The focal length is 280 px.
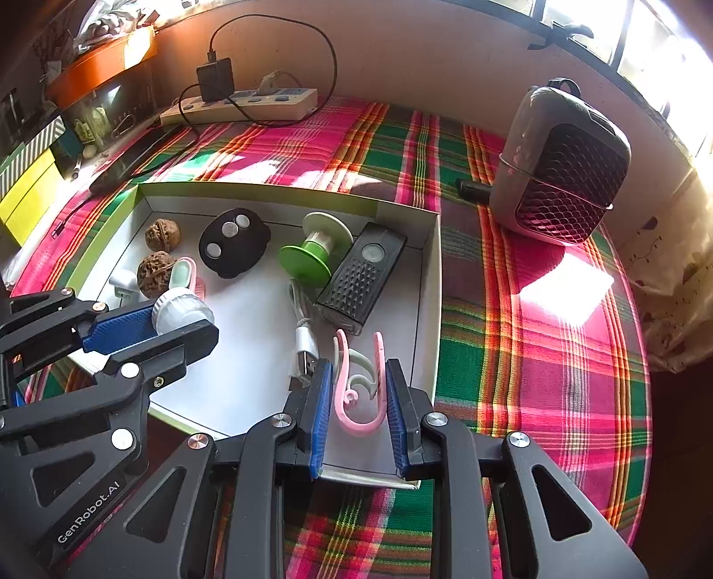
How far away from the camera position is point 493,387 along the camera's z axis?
13.9 centimetres

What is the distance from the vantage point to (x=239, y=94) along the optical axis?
297mm

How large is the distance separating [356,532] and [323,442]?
6.8 centimetres

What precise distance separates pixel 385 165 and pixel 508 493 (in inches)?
10.28

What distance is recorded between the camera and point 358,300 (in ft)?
0.443

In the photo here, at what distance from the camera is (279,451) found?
0.226 ft

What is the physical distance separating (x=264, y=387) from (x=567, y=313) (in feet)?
0.731

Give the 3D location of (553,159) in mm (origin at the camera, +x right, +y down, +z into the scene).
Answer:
(137, -96, 134)

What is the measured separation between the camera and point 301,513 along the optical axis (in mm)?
101

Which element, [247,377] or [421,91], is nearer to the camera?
[247,377]

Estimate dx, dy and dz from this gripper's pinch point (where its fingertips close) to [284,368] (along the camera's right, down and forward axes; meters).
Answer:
(-0.038, 0.000, 0.009)

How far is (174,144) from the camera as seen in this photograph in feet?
0.868

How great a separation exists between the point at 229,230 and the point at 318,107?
27.9cm

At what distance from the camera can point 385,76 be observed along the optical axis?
307mm

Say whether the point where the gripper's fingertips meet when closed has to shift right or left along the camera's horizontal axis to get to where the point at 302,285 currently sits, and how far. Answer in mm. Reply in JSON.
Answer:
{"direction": "left", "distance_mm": 31}

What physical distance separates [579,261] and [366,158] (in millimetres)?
237

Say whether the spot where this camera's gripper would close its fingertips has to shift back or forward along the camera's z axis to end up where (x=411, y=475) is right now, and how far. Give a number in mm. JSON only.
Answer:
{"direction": "back", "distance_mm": 64}

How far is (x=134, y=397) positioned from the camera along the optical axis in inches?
2.47

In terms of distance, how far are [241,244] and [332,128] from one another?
214 millimetres

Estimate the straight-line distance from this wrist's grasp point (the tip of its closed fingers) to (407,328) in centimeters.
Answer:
4.2

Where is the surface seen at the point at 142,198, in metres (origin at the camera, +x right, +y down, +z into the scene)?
(-0.182, -0.087, 0.172)

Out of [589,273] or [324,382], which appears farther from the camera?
[589,273]

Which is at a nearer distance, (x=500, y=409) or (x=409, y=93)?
(x=500, y=409)

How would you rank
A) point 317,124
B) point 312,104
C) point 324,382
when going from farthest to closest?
point 312,104
point 317,124
point 324,382

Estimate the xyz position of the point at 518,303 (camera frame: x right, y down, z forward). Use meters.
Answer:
(0.117, 0.004, 0.170)

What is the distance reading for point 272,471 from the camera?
0.058 metres

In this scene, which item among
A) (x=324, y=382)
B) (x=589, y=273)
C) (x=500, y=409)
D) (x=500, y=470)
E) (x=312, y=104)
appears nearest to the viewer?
(x=500, y=470)
